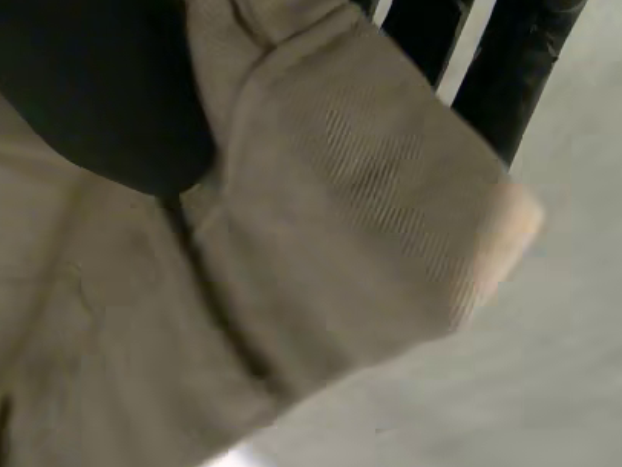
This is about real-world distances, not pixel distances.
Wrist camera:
The distance of pixel (585,52) from pixel (471,339) is about 0.31 m.
Looking through the camera, pixel (385,446) is about 0.66 m away.
The depth of pixel (351,440) is 0.67 m.
The 3D distance between pixel (385,446) and pixel (347,411) comes to 0.05 m.
Judging by eye, pixel (471,339) is 0.63 m from the camera.
